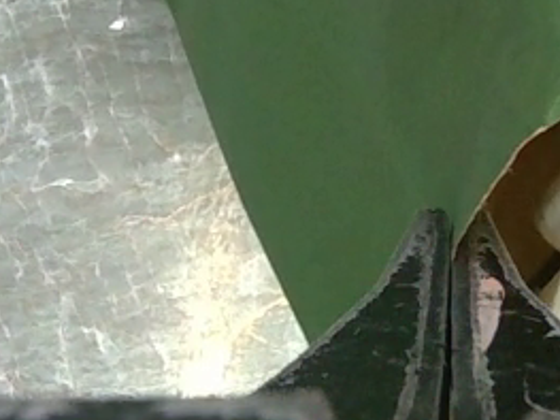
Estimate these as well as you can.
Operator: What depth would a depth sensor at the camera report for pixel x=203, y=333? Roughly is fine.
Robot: 42 centimetres.
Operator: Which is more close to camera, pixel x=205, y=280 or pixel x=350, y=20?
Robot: Pixel x=350, y=20.
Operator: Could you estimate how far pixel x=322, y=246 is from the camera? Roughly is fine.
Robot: 18 centimetres.
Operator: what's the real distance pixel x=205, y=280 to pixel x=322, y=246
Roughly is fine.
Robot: 23 centimetres.
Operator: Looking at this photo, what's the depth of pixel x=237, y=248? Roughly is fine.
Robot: 41 centimetres.
